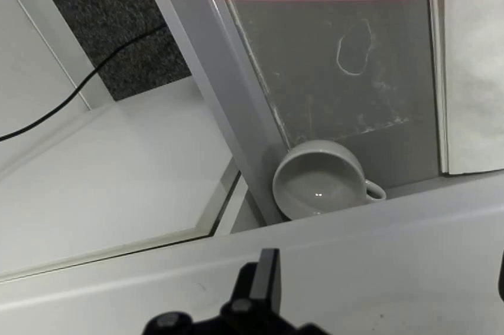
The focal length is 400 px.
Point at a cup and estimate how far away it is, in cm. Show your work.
Pixel: (322, 183)
Opposite edges: (271, 187), (361, 167)
Size in pixels = sqrt((361 - 271)^2 + (187 - 167)^2) = 92 px
Physical size: about 9.4 cm
Depth = focal length * physical size / size in pixels = 400 * 9.4 / 92 = 40.9 cm
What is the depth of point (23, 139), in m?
0.850
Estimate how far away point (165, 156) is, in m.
0.548
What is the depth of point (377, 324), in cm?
31.3
